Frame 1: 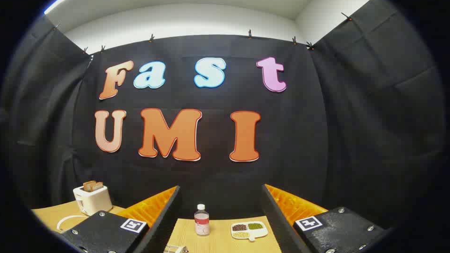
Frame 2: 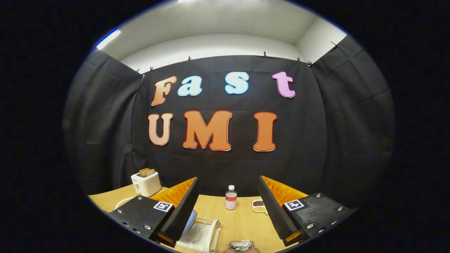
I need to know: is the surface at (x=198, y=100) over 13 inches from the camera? Yep
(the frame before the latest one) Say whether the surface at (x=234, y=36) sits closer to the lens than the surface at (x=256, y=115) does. Nope
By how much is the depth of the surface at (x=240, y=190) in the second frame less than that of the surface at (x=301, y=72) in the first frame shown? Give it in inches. 8.5 inches
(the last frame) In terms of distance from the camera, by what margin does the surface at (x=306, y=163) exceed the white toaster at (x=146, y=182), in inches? 7.4 inches
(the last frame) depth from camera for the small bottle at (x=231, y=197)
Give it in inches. 18.2 inches
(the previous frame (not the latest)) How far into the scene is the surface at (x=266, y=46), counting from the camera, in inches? 36.9 inches
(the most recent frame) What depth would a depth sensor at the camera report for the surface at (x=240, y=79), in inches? 31.6 inches
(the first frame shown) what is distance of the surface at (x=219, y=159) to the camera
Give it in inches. 29.6 inches
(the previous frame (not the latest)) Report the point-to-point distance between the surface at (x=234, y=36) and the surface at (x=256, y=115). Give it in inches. 27.1 inches
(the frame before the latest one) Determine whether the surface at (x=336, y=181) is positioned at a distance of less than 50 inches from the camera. Yep
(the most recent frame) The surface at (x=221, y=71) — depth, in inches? 32.7 inches
